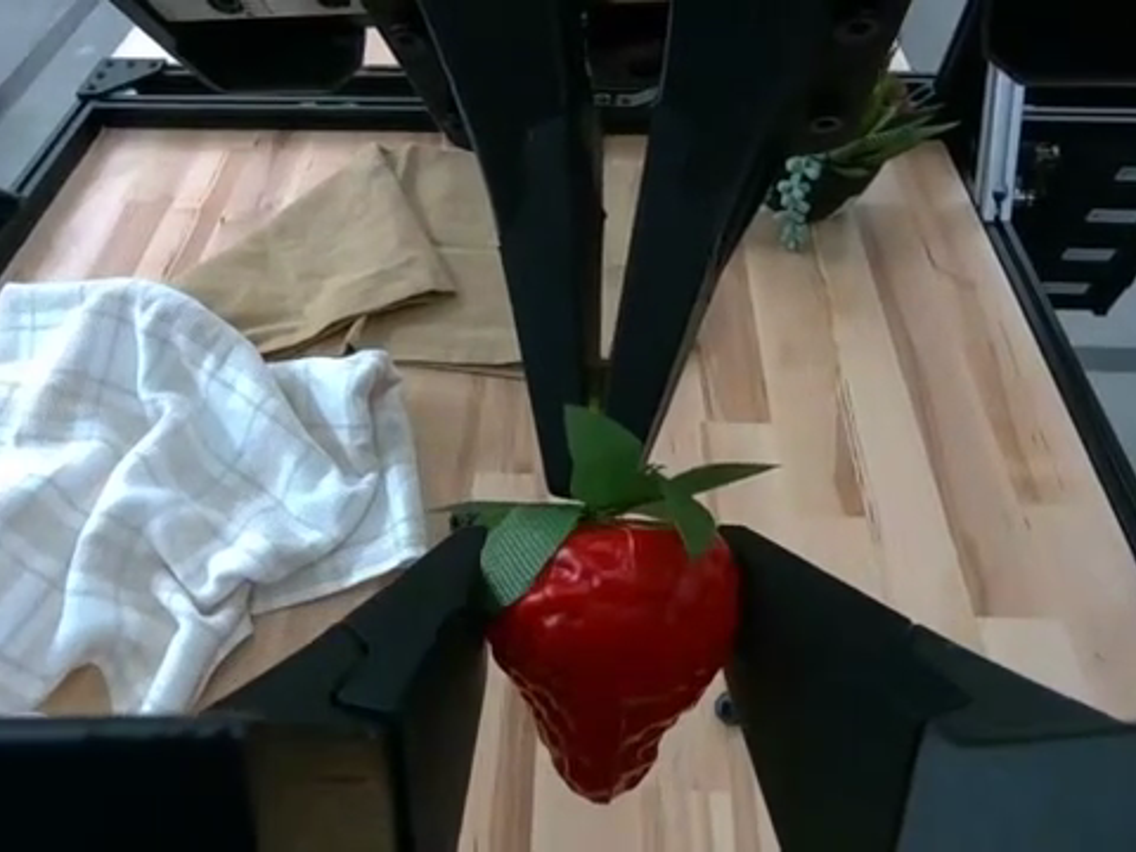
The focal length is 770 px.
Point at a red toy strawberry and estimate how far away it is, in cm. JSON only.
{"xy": [611, 571], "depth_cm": 8.9}
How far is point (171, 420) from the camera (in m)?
0.422
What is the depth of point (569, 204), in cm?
9.9
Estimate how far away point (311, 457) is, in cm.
42.8
